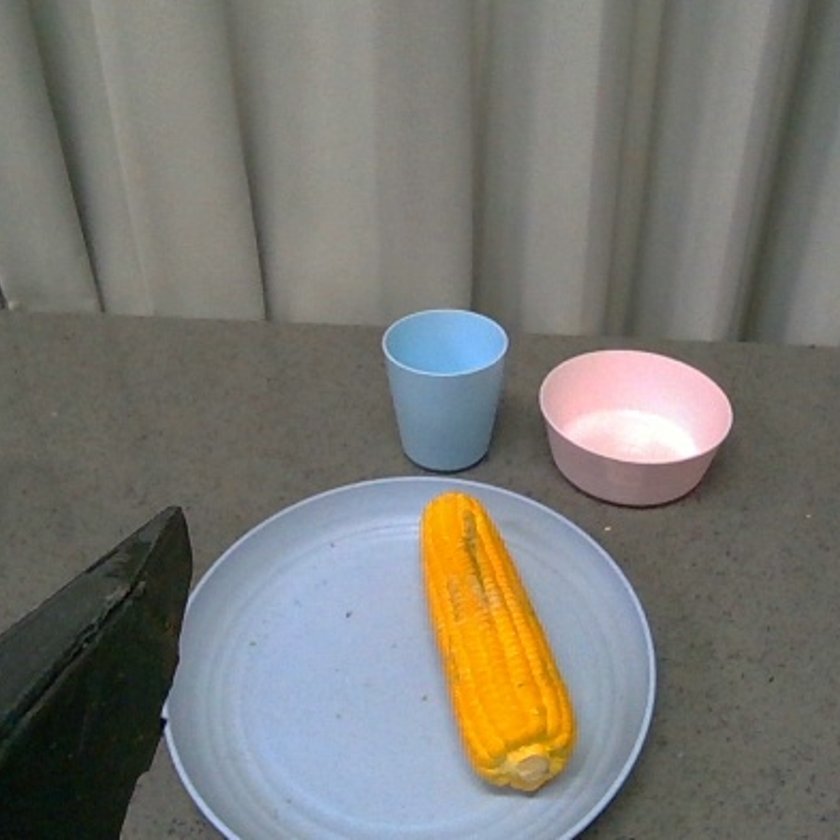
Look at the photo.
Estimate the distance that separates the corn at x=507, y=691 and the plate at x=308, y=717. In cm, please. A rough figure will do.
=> 10cm
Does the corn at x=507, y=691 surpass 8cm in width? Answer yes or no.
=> no
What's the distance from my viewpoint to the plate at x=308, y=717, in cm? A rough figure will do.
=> 39cm
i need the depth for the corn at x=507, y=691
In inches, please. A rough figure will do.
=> 14in
